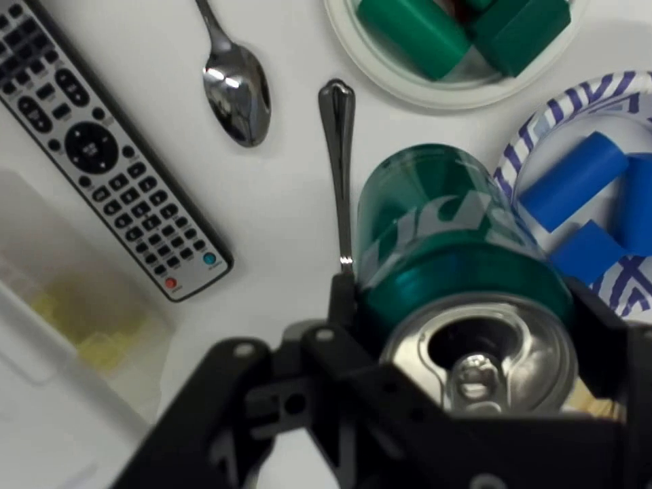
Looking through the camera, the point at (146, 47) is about 28.9 cm away.
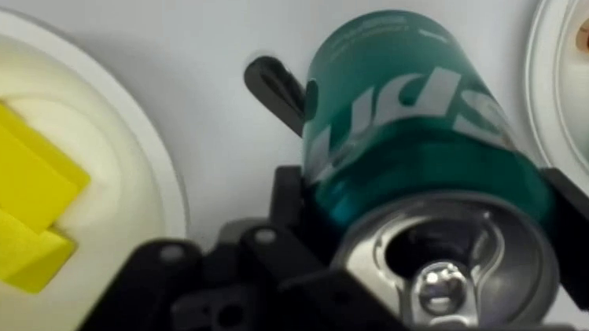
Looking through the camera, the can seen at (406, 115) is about 13.9 cm away.
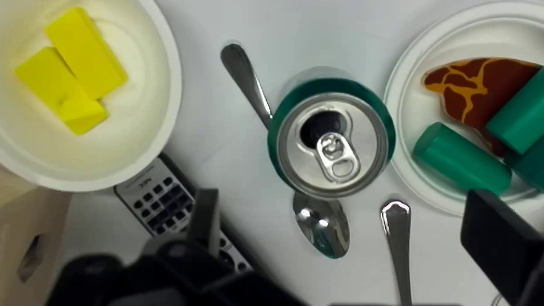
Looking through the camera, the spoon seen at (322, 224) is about 33.6 cm away.
